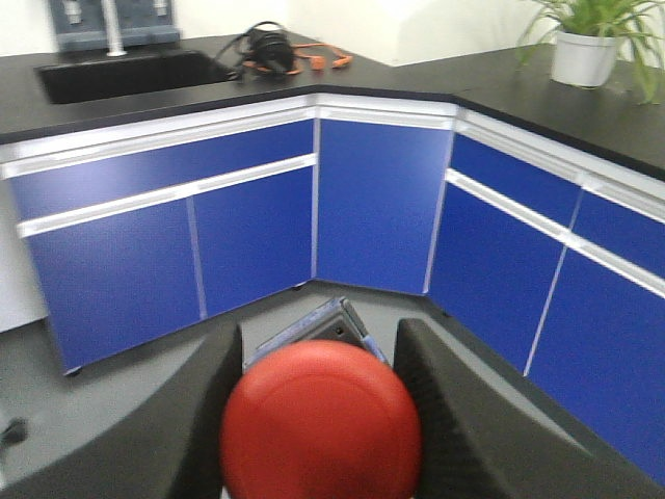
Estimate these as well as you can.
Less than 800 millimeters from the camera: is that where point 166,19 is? No
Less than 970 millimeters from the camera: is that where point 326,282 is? No
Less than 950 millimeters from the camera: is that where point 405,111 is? No
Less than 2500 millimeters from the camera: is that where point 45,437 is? Yes
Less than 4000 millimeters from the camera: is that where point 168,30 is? Yes
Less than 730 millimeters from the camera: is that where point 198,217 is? No
